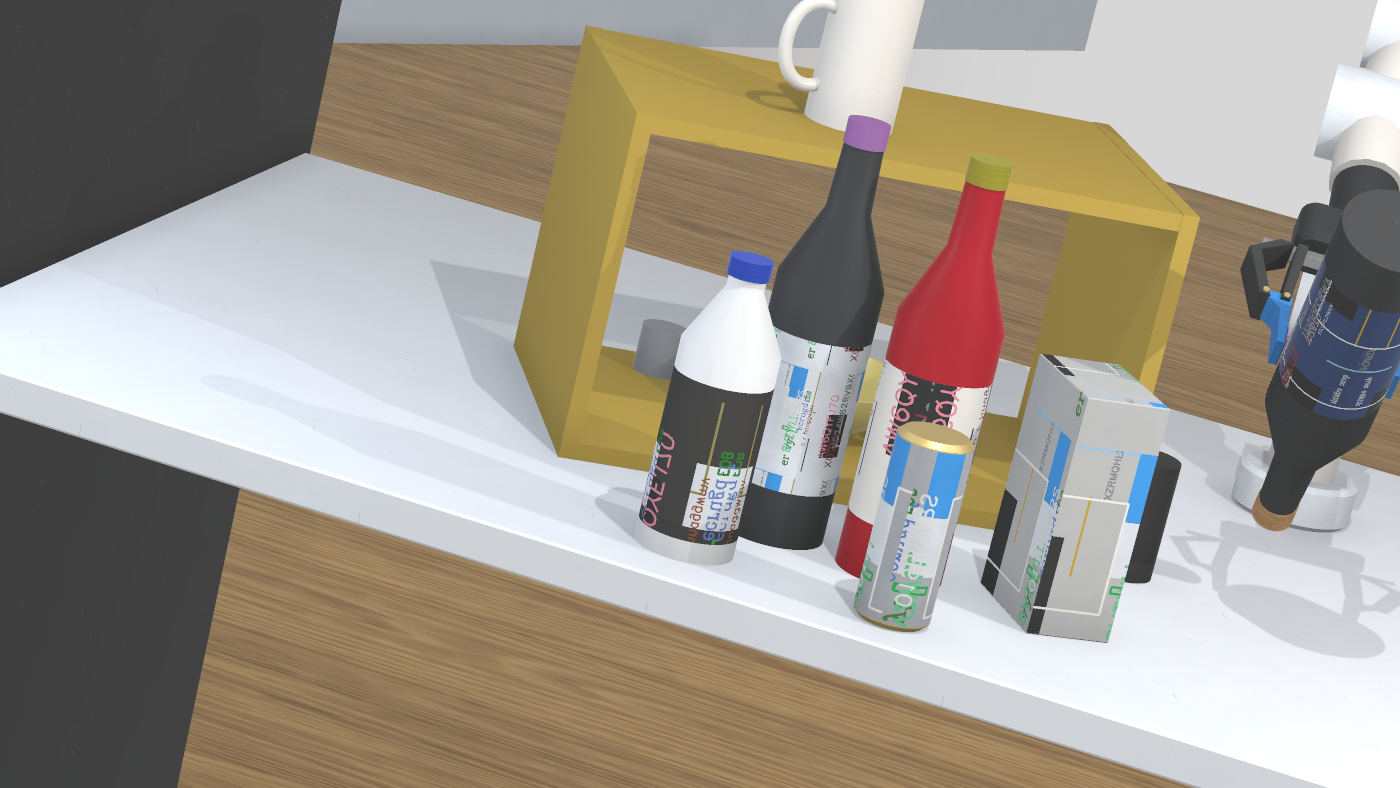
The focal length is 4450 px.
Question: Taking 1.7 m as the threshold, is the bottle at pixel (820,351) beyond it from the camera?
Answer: yes

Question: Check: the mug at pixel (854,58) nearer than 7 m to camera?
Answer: yes

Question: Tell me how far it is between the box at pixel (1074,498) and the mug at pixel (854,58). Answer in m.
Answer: 0.39

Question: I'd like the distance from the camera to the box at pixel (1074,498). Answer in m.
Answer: 3.01

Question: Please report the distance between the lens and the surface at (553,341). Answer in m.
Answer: 3.27

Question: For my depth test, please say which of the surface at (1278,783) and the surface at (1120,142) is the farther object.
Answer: surface at (1120,142)

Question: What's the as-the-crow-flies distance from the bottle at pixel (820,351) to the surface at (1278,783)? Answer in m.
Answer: 0.44

